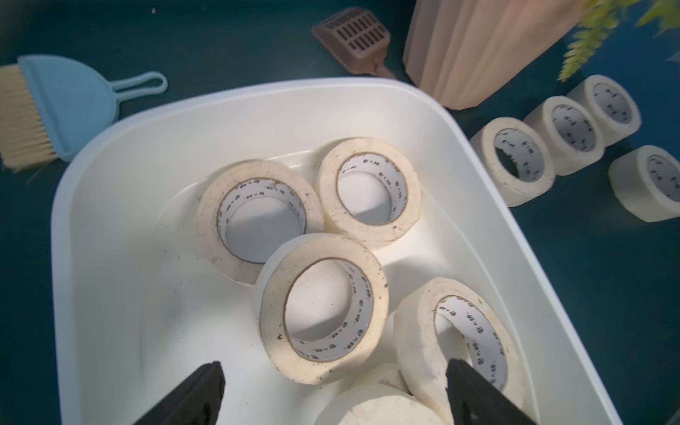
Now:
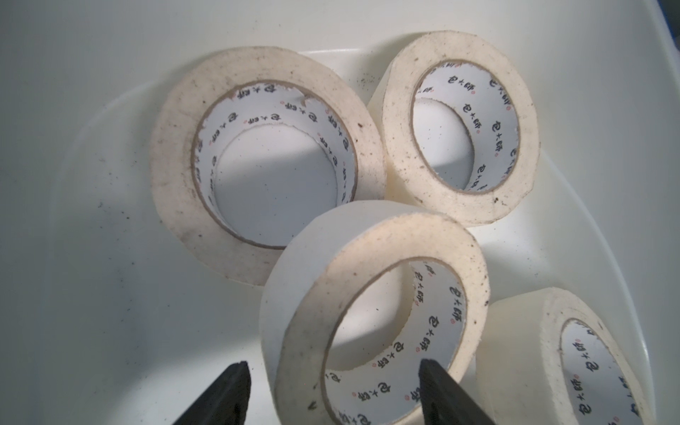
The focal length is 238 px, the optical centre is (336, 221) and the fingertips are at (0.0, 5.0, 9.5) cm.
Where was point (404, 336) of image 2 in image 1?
[348, 317]
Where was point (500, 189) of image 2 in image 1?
[397, 220]
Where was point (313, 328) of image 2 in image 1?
[276, 292]
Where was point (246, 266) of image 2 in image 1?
[245, 274]
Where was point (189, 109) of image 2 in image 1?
[215, 197]
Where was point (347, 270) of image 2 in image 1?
[291, 263]
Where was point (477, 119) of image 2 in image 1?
[388, 180]
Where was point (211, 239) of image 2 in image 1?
[227, 261]
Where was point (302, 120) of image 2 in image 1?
[277, 193]
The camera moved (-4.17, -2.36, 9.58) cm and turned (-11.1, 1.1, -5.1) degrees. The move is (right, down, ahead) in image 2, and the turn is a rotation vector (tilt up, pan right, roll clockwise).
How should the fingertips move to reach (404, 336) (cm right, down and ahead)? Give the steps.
In image 1: (348, 317)
Lens distortion: small
Without the rotation = (348, 317) rotated by (11.1, -1.1, 5.1) degrees = (337, 267)
Shift in y = 267 − 336 = -69 px
Pixels from centre = 267 − 221 = 46 px
Depth = (focal length × move down − pixels from centre × move ahead) / shift = (238 × (-2.36) − 46 × 9.58) / (-69) = (-561.68 − 440.68) / (-69) = -1002.36 / (-69) = 14.5 cm
Right of the camera ≈ 4.1 cm
Down from the camera ≈ 6.6 cm
Offset = (right, down, depth) − fingertips = (4.1, 6.6, 14.5) − (0.0, 5.0, 9.5) = (4.1, 1.6, 5.0) cm
Would closing now pinch that exact spot? no
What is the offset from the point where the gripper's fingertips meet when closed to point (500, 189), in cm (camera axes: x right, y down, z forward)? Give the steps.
In image 1: (397, 220)
Lens distortion: small
Without the rotation = (397, 220) rotated by (11.1, -1.1, 5.1) degrees = (395, 179)
Shift in x = 395 − 500 = -105 px
Pixels from centre = 395 − 336 = 59 px
Depth = (focal length × move right − pixels from centre × move ahead) / shift = (238 × (-4.17) − 59 × 9.58) / (-105) = (-992.46 − 565.22) / (-105) = -1557.68 / (-105) = 14.8 cm
Right of the camera = (x − centre x) × depth / focal length = (500 − 336) × 14.8 / 238 = 10.2 cm
Down from the camera = (y − centre y) × depth / focal length = (189 − 221) × 14.8 / 238 = -2.0 cm
Offset = (right, down, depth) − fingertips = (10.2, -2.0, 14.8) − (0.0, 5.0, 9.5) = (10.2, -7.0, 5.3) cm
Would closing now pinch that exact spot? no
